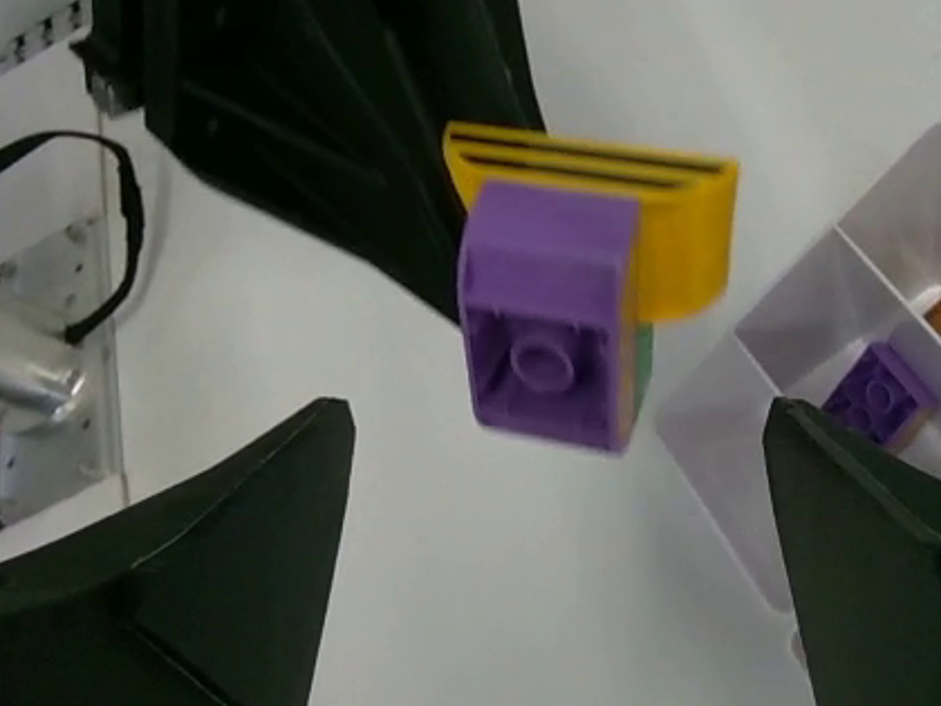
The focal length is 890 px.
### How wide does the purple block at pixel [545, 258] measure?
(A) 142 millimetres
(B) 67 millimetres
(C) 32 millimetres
C

